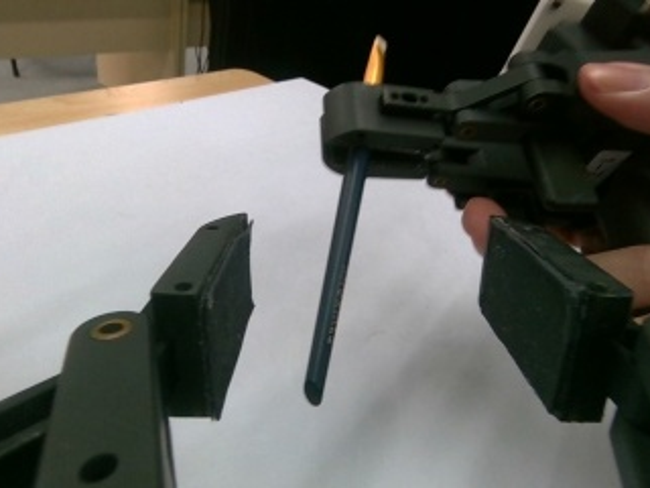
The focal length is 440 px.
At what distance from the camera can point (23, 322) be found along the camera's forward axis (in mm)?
198

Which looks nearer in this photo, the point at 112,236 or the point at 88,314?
the point at 88,314

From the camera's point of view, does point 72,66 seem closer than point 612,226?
No

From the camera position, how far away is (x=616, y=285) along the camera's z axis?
0.244 feet

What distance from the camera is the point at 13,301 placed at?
20.5 centimetres

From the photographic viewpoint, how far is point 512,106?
0.475 ft

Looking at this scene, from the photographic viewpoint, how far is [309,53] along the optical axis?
1.204 m

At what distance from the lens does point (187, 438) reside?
0.566ft

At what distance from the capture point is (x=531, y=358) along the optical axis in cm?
8.7

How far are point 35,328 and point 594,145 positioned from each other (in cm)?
24.1

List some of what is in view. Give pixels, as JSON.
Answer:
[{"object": "brush", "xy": [336, 275]}]

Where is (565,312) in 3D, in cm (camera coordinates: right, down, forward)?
(4.2, 1.2, 7.6)

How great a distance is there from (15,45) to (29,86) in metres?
0.699

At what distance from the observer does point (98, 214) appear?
0.270 meters

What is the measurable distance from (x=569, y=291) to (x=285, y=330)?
0.169 metres

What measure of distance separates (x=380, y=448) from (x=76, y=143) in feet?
0.990

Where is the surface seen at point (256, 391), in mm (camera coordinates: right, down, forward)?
(-30, 65, 195)

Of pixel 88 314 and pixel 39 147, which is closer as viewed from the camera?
pixel 88 314
